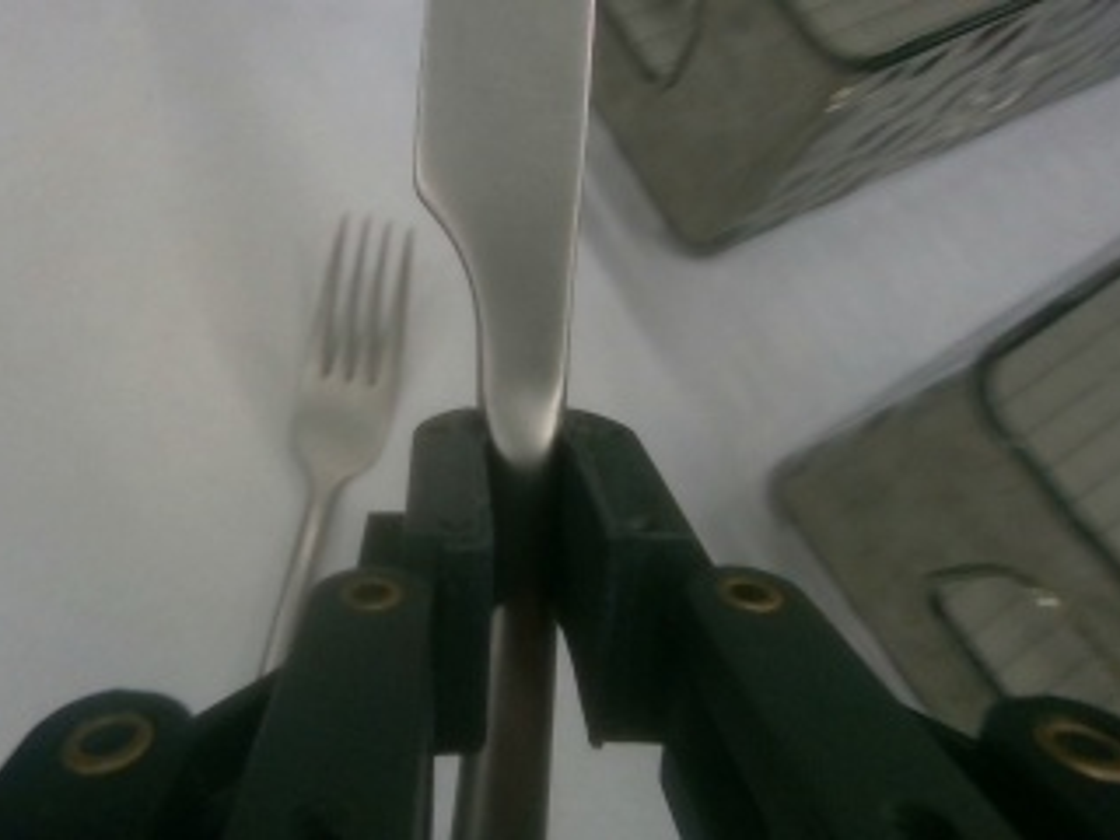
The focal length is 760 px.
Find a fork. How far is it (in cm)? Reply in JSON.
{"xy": [355, 341], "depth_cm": 19.9}
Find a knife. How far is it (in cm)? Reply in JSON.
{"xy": [505, 50], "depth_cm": 8.8}
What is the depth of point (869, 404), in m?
0.208
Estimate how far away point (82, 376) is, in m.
0.189
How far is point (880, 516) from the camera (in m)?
0.161
